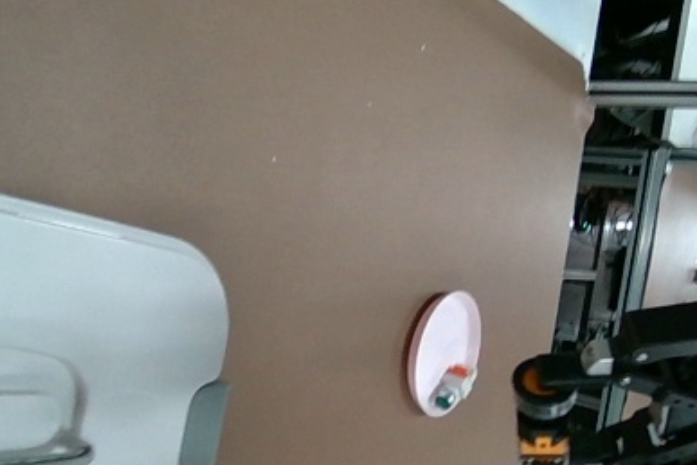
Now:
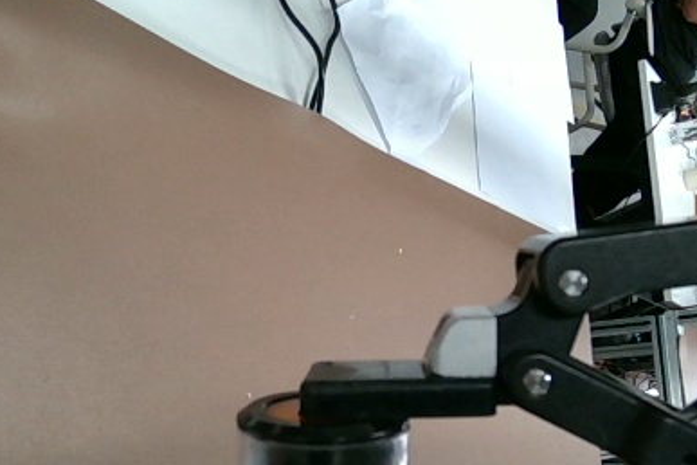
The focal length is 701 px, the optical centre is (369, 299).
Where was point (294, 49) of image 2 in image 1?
out of view
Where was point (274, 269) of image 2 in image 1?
[308, 48]
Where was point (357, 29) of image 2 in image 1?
out of view
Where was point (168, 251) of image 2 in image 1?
[219, 16]
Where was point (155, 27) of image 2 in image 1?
out of view
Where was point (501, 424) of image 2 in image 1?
[483, 224]
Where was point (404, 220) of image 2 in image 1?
[431, 18]
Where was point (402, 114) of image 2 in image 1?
out of view
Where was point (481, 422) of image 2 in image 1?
[466, 219]
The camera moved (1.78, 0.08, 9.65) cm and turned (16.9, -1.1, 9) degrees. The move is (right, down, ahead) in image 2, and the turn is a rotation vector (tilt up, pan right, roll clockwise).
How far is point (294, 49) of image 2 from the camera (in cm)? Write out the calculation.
Match in image 1: out of view, so can't triangulate
Depth ~ 70.8 cm
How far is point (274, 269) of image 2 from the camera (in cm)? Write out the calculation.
Match in image 1: (308, 48)
Lens distortion: small
Corrected for the turn = (308, 48) rotated by (-16.9, 1.1, -9) degrees = (304, 275)
Parallax in x = 304 - 274 = 30 px
Pixels from centre = 304 - 369 = -65 px
Depth = (focal length * move right - pixels from centre * move ahead) / parallax = (701 * 1.78 - (-65) * 9.65) / 30 = (1247.78 - (-627.25)) / 30 = 1875.03 / 30 = 62.5 cm
